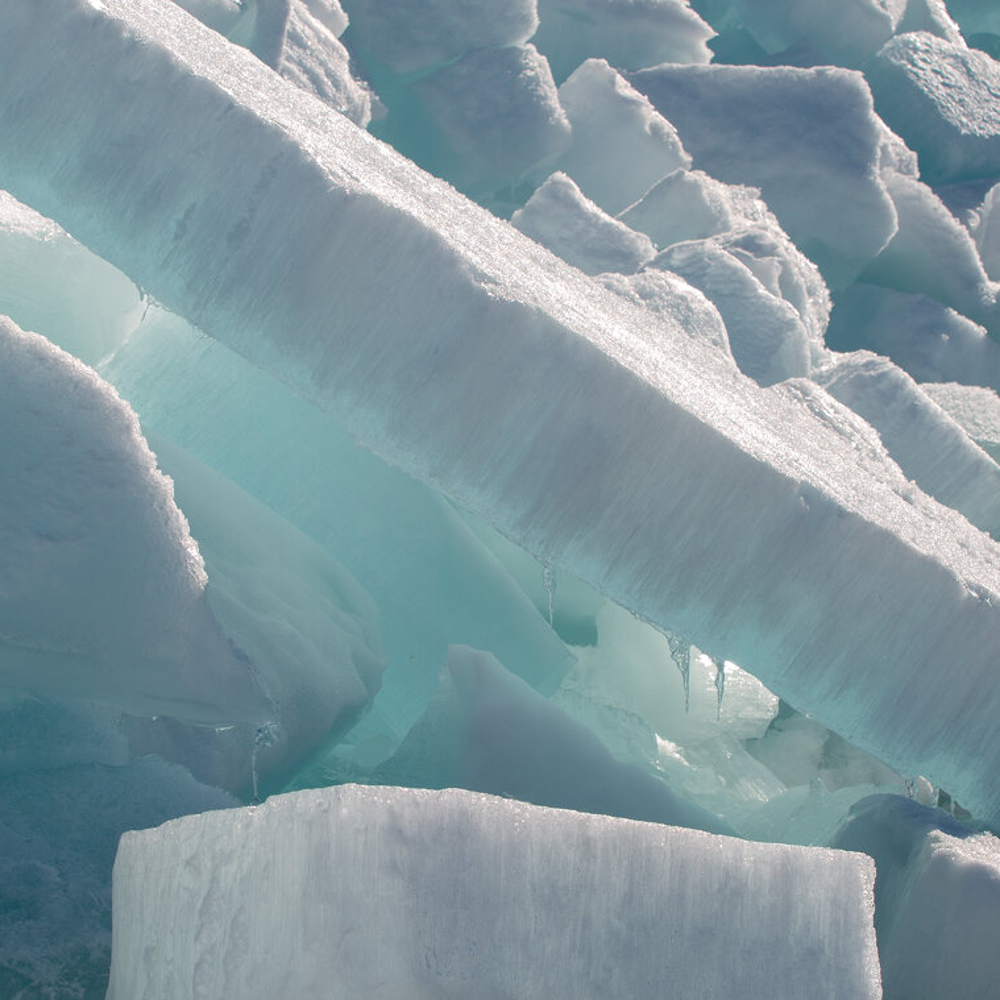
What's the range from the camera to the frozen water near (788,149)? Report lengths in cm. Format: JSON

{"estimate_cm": 429.2}

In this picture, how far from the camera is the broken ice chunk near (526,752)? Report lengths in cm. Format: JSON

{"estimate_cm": 264.9}

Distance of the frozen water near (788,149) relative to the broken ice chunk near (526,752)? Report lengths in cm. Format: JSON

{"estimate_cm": 208.8}

